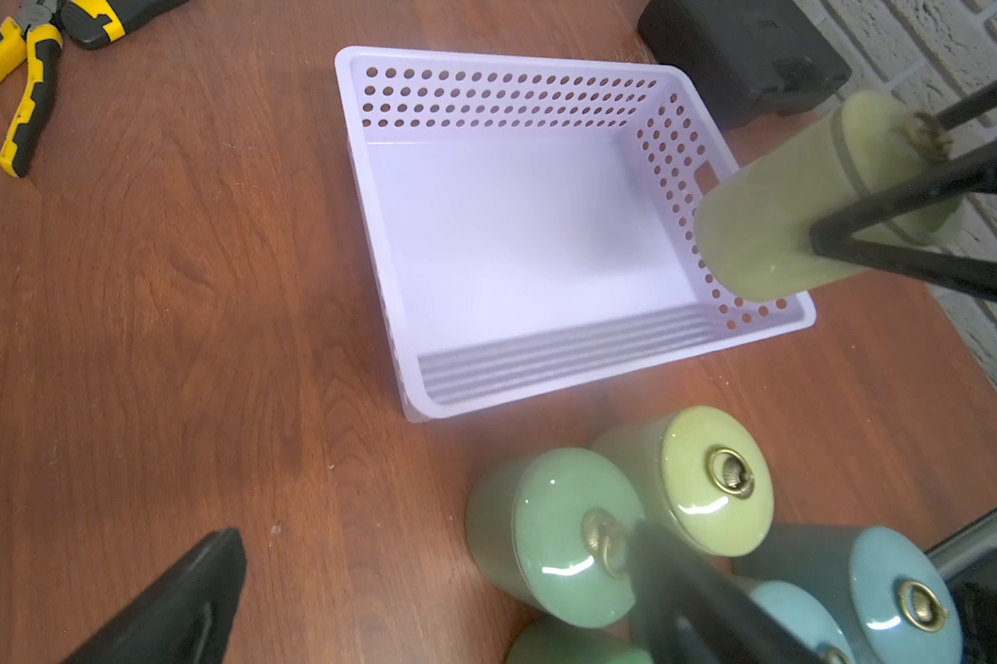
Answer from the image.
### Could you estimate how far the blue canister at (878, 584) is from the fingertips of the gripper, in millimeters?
About 318 mm from the blue canister at (878, 584).

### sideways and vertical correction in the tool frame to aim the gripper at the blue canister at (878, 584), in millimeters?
The gripper should go 259 mm right and 163 mm down.

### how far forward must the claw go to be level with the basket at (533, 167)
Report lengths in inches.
14.4 in forward.

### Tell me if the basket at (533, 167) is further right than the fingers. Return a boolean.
true

